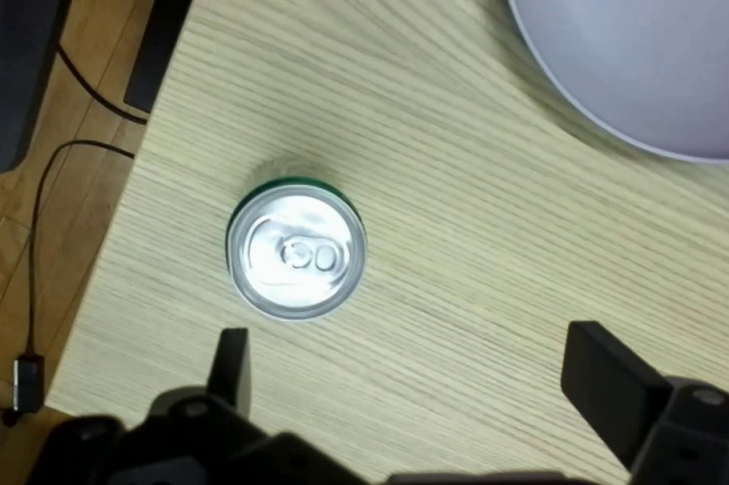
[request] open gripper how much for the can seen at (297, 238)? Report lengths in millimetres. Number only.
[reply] 54
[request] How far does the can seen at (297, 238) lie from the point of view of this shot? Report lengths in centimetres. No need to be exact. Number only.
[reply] 22
